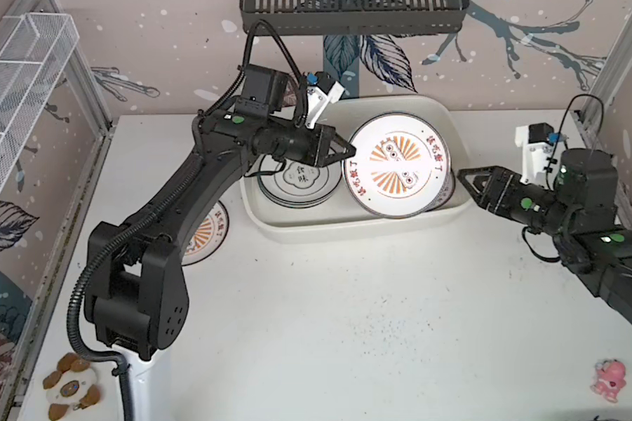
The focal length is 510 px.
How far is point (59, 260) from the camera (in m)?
1.06
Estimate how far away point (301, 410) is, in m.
0.82
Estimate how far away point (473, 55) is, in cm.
115.0
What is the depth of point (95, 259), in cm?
51.9
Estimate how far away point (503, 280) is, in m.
0.96
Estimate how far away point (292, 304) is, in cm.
93.8
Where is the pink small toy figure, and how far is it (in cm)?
(611, 373), 83.3 cm
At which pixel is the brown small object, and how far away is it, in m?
(71, 385), 0.816 m
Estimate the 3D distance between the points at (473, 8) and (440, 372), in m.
0.71
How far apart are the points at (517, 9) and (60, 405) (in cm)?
111.0
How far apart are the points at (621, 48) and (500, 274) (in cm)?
56.6
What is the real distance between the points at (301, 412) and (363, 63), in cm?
73.3
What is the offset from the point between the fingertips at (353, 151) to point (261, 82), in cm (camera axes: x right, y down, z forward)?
-13.9, -9.3, -14.3
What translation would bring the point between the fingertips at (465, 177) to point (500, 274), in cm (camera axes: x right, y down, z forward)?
10.9, 18.8, 15.0
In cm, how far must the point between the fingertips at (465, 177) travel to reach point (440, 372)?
33.3
